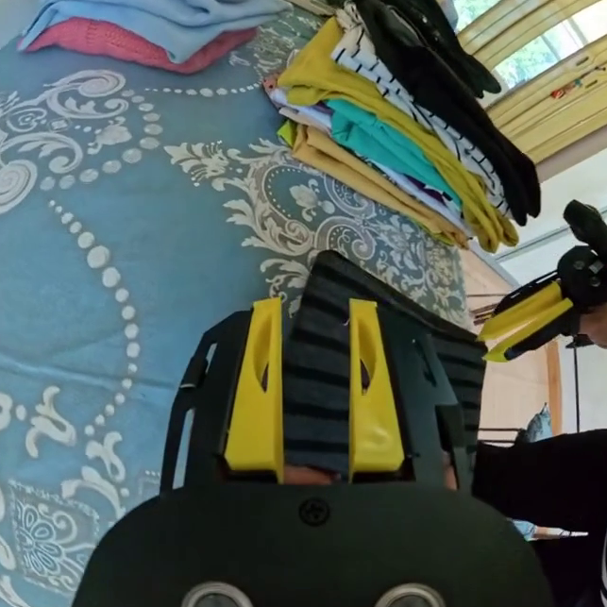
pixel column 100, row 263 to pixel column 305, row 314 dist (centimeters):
19.1
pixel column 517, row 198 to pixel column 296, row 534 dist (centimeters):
44.2
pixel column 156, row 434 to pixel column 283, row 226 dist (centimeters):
23.4
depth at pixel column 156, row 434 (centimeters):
17.4
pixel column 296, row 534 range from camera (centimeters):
4.1
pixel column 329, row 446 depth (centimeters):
22.3
